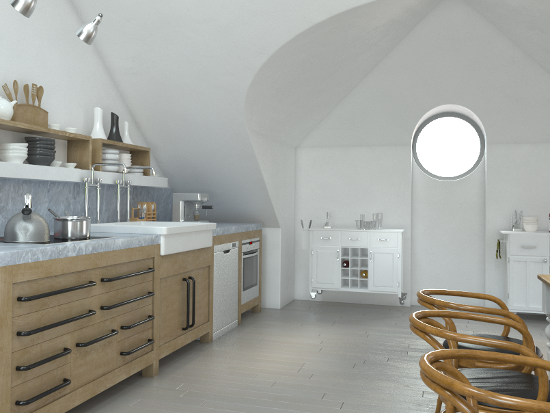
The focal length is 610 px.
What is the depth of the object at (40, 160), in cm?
424.5
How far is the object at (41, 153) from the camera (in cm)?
424.5
